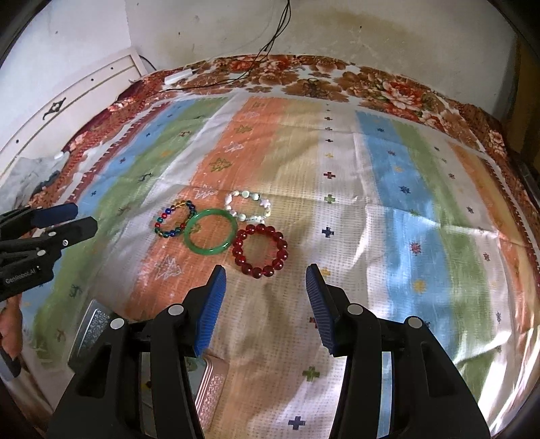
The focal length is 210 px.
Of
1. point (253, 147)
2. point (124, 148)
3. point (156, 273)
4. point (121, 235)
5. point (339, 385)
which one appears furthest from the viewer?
point (124, 148)

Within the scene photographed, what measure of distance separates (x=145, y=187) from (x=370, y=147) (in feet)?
1.487

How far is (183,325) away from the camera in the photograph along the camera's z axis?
0.069 meters

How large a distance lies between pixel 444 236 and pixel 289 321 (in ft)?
0.921

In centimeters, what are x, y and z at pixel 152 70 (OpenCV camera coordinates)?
(-68.9, -88.8, 83.0)

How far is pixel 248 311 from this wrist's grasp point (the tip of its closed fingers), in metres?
0.099

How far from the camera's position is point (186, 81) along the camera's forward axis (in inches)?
27.61

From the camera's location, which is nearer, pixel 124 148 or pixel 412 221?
pixel 412 221

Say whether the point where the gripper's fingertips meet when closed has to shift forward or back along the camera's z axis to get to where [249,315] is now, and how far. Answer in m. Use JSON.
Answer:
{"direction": "forward", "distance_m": 0.074}

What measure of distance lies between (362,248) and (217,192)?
22.5 centimetres

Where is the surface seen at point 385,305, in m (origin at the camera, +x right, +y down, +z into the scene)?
(0.132, 0.095, 0.196)

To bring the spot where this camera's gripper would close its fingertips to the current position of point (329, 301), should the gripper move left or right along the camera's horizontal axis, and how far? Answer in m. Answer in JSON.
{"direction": "right", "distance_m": 0.026}

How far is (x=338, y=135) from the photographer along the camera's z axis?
0.408 metres

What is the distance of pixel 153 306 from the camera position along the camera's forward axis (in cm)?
20.5

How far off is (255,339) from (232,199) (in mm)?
194

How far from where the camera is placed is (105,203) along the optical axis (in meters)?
0.307

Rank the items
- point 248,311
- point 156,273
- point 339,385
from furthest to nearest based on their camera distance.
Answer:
1. point 156,273
2. point 248,311
3. point 339,385

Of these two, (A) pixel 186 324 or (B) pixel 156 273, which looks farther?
(B) pixel 156 273

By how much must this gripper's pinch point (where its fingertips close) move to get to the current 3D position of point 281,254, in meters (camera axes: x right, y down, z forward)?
(0.014, 0.003, 0.113)

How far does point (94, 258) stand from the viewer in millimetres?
231

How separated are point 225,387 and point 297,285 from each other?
13.7cm

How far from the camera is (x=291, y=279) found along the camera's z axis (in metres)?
0.226

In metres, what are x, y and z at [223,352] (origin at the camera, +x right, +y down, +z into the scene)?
(-0.047, 0.133, 0.177)

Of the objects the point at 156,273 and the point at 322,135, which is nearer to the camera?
the point at 156,273

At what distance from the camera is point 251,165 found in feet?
1.142

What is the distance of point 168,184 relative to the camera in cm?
32.8

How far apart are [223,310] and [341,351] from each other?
167 millimetres
